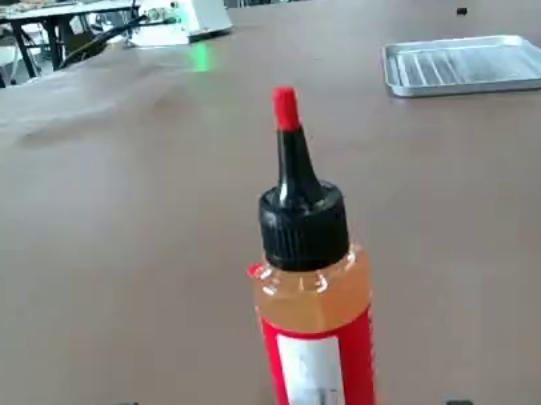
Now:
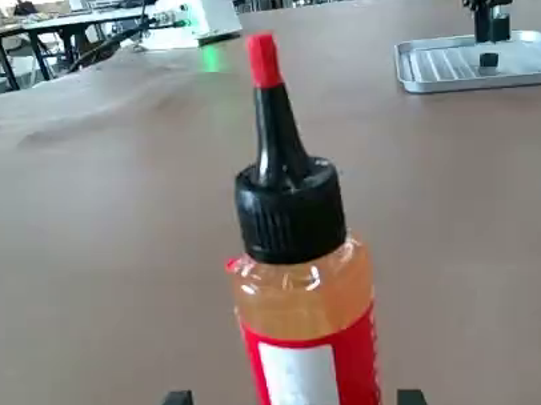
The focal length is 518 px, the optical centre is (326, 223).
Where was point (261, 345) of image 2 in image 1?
[279, 337]
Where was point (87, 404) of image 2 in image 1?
[109, 391]
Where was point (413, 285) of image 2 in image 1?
[401, 283]
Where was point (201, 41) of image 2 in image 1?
[192, 39]
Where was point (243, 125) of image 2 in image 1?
[237, 127]
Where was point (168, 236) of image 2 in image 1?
[172, 236]
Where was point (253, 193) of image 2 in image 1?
[276, 215]
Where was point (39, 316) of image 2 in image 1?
[56, 311]
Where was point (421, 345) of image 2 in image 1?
[408, 337]
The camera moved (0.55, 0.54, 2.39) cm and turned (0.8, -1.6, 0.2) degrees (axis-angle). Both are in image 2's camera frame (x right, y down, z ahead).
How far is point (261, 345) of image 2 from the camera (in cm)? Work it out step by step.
Same point in image 1: (279, 337)
Lens distortion: small
Without the rotation = (279, 337) rotated by (-0.8, 1.6, -0.2) degrees = (294, 344)
Disparity in x = 294 - 261 = 33 px
Pixels from centre = 294 - 326 = -32 px
Depth = (focal length × move right - pixels from centre × move ahead) / disparity = (518 × 0.55 - (-32) × 2.39) / 33 = (284.9 - (-76.48)) / 33 = 361.38 / 33 = 11.0 cm
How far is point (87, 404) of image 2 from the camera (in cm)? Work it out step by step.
Same point in image 1: (109, 391)
Lens distortion: small
Without the rotation = (109, 391) rotated by (-0.8, 1.6, -0.2) degrees = (125, 398)
Disparity in x = 125 - 87 = 38 px
Pixels from centre = 125 - 326 = -201 px
Depth = (focal length × move right - pixels from centre × move ahead) / disparity = (518 × 0.55 - (-201) × 2.39) / 38 = (284.9 - (-480.39)) / 38 = 765.29 / 38 = 20.1 cm
